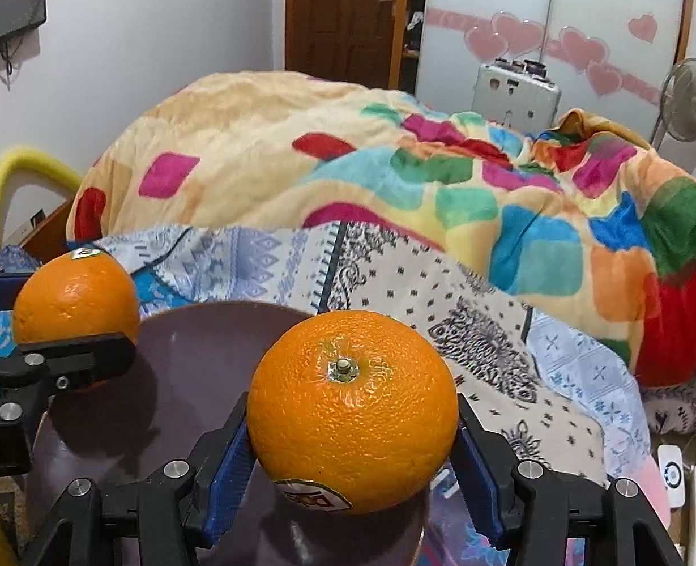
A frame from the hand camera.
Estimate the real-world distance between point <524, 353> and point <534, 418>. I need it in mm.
140 mm

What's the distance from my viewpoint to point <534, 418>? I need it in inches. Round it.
6 in

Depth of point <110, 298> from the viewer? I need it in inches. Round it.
5 in

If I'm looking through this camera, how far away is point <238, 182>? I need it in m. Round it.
0.42 m

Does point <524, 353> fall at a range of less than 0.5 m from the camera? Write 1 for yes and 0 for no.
1

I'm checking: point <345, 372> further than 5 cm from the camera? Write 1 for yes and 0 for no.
1

